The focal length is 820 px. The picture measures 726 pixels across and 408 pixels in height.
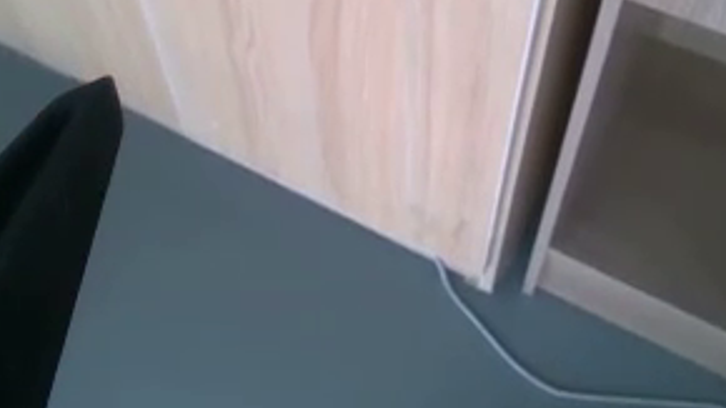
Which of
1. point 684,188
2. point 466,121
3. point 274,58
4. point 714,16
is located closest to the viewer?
point 714,16

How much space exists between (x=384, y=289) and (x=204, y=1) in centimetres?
44.3

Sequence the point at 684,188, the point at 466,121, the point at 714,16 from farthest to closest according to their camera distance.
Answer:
the point at 684,188 → the point at 466,121 → the point at 714,16

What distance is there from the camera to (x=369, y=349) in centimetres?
104.0

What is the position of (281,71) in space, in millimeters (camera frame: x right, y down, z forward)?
(-82, -137, 854)

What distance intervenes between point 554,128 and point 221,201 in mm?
494

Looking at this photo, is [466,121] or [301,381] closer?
[466,121]

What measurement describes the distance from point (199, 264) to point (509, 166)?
1.545 ft

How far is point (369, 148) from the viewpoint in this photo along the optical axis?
89.1 cm

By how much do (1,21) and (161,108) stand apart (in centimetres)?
26.5

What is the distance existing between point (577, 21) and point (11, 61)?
2.960 ft

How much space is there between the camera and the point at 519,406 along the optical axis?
1.010m

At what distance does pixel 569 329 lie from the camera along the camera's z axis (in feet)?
3.465

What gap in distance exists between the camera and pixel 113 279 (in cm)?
108.1

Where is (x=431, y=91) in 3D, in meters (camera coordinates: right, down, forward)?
(0.064, -0.103, 0.761)

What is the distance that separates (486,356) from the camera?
103.7 centimetres

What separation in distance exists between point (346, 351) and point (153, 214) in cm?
32.2

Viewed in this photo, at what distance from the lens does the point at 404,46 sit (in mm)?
730

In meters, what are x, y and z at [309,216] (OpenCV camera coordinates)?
(-0.071, 0.016, 1.134)

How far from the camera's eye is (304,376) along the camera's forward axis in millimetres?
1022

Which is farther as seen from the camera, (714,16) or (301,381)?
(301,381)

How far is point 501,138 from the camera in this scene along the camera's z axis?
30.21 inches

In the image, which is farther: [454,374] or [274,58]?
[454,374]
